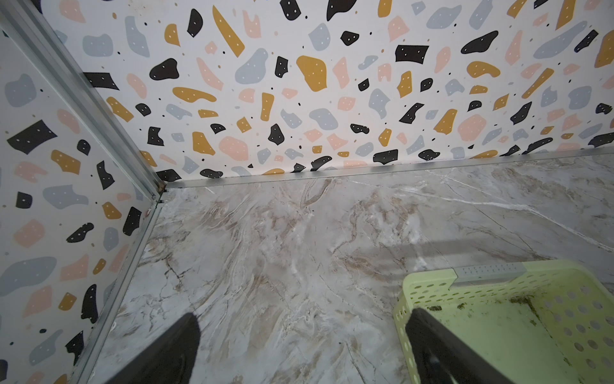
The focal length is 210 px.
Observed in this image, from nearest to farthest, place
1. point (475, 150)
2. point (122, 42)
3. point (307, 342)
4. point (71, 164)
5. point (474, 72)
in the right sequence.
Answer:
point (307, 342) < point (122, 42) < point (71, 164) < point (474, 72) < point (475, 150)

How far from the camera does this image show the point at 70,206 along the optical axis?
32.8 centimetres

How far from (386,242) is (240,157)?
333 mm

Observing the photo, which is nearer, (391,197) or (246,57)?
(246,57)

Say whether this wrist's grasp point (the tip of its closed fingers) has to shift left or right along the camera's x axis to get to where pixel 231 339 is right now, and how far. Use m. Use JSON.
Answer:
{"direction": "left", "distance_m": 0.096}

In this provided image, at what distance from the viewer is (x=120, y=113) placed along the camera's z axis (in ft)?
1.240

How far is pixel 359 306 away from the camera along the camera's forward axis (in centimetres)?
30.4

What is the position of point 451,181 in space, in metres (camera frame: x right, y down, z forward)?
(0.300, -0.033, 0.436)

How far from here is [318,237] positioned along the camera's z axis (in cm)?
37.4

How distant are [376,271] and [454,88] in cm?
33.6

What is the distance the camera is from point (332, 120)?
41.6 cm

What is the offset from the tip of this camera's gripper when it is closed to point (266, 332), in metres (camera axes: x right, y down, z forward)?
(-0.049, 0.116, 0.196)

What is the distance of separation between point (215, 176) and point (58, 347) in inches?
13.49

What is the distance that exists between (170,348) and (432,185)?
479 millimetres

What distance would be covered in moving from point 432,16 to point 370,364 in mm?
451

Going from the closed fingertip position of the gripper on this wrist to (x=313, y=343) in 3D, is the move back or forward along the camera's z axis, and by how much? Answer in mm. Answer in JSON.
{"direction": "forward", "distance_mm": 186}

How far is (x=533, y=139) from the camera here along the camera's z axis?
0.476m

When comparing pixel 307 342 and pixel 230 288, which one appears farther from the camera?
pixel 230 288

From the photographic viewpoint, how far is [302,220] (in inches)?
15.69

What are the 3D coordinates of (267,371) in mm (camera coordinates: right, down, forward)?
(-44, 197, 264)

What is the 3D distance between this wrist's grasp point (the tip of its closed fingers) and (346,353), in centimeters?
22.7

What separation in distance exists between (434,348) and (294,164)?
43.3 cm

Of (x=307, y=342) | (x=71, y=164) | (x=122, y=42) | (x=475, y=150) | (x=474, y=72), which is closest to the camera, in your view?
(x=307, y=342)

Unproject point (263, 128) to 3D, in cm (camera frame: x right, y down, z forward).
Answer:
(-7.8, -12.8, 41.8)

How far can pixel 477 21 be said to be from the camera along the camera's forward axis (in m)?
0.318

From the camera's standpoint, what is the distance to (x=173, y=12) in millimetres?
289

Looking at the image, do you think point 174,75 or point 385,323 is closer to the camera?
point 385,323
